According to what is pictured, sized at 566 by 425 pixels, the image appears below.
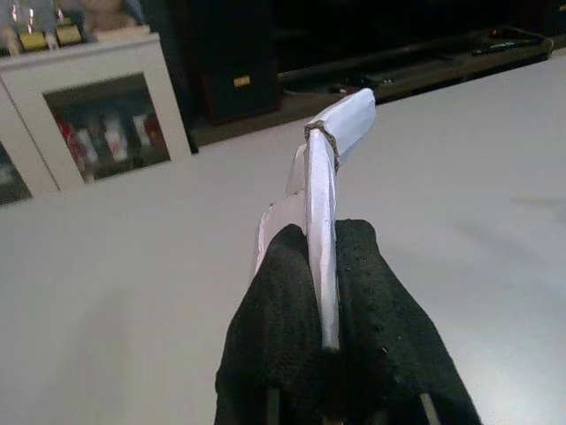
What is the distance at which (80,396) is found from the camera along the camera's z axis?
242mm

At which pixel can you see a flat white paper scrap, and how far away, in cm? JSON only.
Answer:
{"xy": [324, 204], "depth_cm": 8.3}

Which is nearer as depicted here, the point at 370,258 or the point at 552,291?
the point at 370,258

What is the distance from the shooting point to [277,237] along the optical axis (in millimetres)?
85

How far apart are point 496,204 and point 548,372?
0.187 m

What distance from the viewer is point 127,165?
1.015 metres

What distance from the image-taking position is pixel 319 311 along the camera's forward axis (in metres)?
0.067

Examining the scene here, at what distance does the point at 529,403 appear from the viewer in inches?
7.70

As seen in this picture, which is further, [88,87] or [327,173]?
[88,87]

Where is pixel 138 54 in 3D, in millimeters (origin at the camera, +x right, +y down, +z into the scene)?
(-359, -380, 884)

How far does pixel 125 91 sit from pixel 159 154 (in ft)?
0.626

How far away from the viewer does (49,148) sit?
0.886m

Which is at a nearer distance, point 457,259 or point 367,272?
point 367,272

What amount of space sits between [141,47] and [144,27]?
8.4cm

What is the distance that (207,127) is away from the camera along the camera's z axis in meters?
1.060

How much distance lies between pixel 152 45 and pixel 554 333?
0.955 metres

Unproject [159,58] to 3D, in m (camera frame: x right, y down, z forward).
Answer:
(-0.314, -0.378, 0.904)

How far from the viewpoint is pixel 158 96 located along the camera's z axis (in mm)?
937
